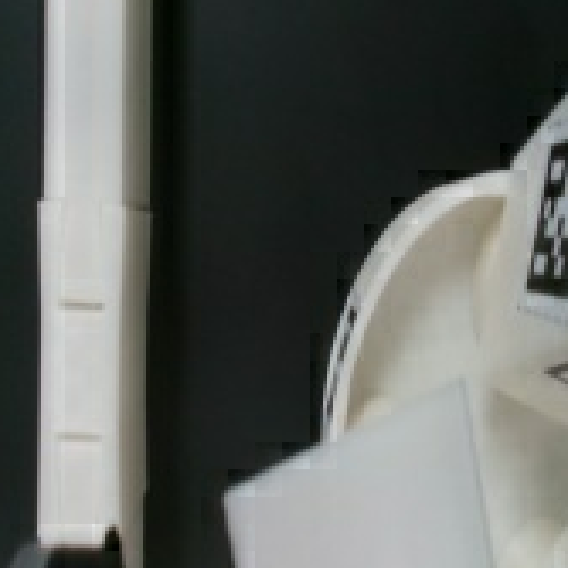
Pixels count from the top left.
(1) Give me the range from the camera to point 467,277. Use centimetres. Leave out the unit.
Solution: 16.7
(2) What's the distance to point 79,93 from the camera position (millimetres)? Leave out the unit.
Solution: 147
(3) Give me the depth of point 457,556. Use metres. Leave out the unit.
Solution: 0.073
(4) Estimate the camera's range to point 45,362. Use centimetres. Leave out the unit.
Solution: 14.8
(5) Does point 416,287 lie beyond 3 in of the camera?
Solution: Yes
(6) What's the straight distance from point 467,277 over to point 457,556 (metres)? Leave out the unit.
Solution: 0.102
